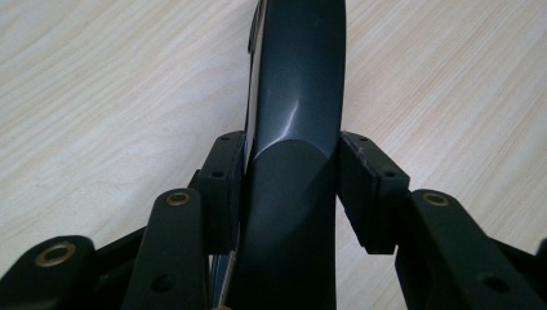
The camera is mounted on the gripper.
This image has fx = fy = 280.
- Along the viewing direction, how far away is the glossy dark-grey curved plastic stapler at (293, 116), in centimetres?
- 9.9 centimetres
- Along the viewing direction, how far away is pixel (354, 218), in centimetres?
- 9.0 centimetres
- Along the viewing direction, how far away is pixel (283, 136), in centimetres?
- 9.8 centimetres
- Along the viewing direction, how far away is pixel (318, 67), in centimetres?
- 10.3 centimetres
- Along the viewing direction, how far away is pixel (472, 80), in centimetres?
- 21.3 centimetres
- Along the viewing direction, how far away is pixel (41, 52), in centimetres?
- 18.0 centimetres
